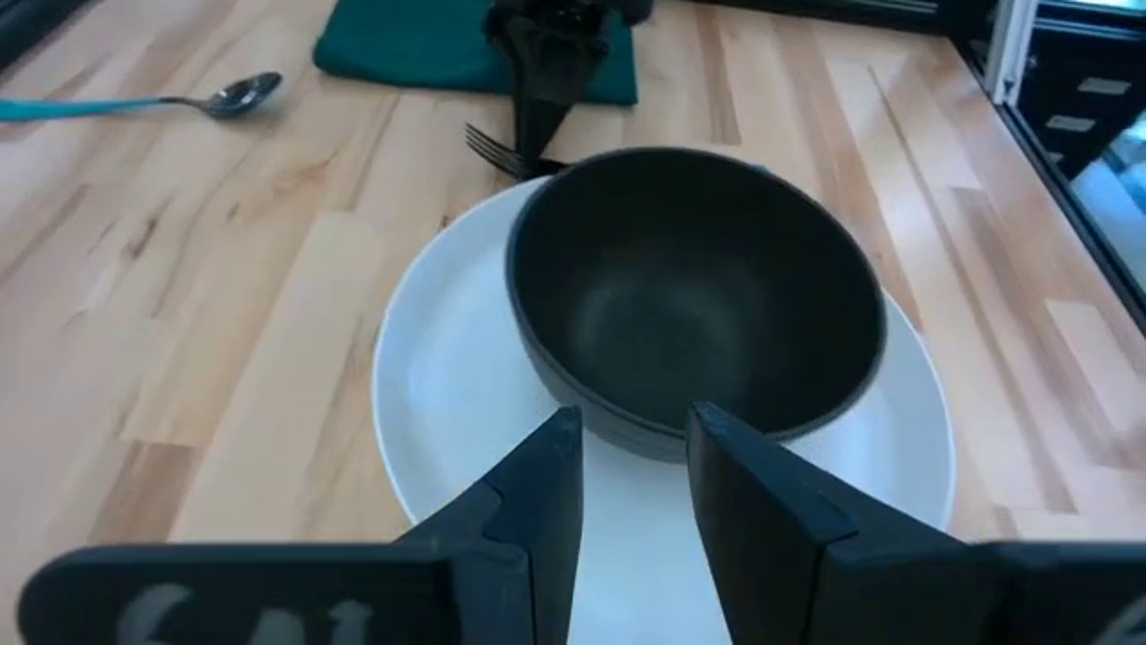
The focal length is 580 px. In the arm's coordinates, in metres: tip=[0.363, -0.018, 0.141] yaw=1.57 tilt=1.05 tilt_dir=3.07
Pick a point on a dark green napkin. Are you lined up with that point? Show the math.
Dark green napkin: pixel (391, 42)
Where the gripper would land if lowered straight down: (561, 621)
Gap right in the image ≈ -0.136 m
Gap up in the image ≈ 0.375 m
Image right, in the arm's axes = (cos(yaw), sin(yaw)) = (cos(1.57), sin(1.57)) = (0.001, 1.000)
Image up, in the arm's axes = (-sin(yaw), cos(yaw)) = (-1.000, 0.001)
Move = gap right × image right + gap up × image up = -0.136 × (0.001, 1.000) + 0.375 × (-1.000, 0.001) = (-0.375, -0.136) m
New position = tip + move = (0.363, -0.018) + (-0.375, -0.136) = (-0.012, -0.154) m
Distance to move = √((-0.375)² + (-0.136)²) = 0.399 m
Lined up (within 0.02 m)? 0.399 ≥ 0.02, so no
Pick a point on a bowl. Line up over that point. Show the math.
Bowl: pixel (699, 296)
Where the gripper would land if lowered straight down: (561, 621)
Gap right in the image ≈ 0.063 m
Gap up in the image ≈ 0.144 m
Image right, in the arm's axes = (cos(yaw), sin(yaw)) = (cos(1.57), sin(1.57)) = (0.001, 1.000)
Image up, in the arm's axes = (-sin(yaw), cos(yaw)) = (-1.000, 0.001)
Move = gap right × image right + gap up × image up = 0.063 × (0.001, 1.000) + 0.144 × (-1.000, 0.001) = (-0.144, 0.063) m
New position = tip + move = (0.363, -0.018) + (-0.144, 0.063) = (0.219, 0.045) m
Distance to move = √((-0.144)² + 0.063²) = 0.157 m
Lined up before the move (within 0.02 m)? 0.157 ≥ 0.02, so no
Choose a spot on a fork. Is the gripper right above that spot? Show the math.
Fork: pixel (504, 158)
Where the gripper would land if lowered straight down: (561, 621)
Gap right in the image ≈ -0.044 m
Gap up in the image ≈ 0.269 m
Image right, in the arm's axes = (cos(yaw), sin(yaw)) = (cos(1.57), sin(1.57)) = (0.001, 1.000)
Image up, in the arm's axes = (-sin(yaw), cos(yaw)) = (-1.000, 0.001)
Move = gap right × image right + gap up × image up = -0.044 × (0.001, 1.000) + 0.269 × (-1.000, 0.001) = (-0.269, -0.044) m
New position = tip + move = (0.363, -0.018) + (-0.269, -0.044) = (0.094, -0.062) m
Distance to move = √((-0.269)² + (-0.044)²) = 0.273 m
Lined up (within 0.02 m)? 0.273 ≥ 0.02, so no
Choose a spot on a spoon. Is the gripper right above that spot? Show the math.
Spoon: pixel (233, 101)
Where the gripper would land if lowered straight down: (561, 621)
Gap right in the image ≈ -0.217 m
Gap up in the image ≈ 0.289 m
Image right, in the arm's axes = (cos(yaw), sin(yaw)) = (cos(1.57), sin(1.57)) = (0.001, 1.000)
Image up, in the arm's axes = (-sin(yaw), cos(yaw)) = (-1.000, 0.001)
Move = gap right × image right + gap up × image up = -0.217 × (0.001, 1.000) + 0.289 × (-1.000, 0.001) = (-0.289, -0.217) m
New position = tip + move = (0.363, -0.018) + (-0.289, -0.217) = (0.074, -0.235) m
Distance to move = √((-0.289)² + (-0.217)²) = 0.361 m
Lined up (within 0.02 m)? 0.361 ≥ 0.02, so no
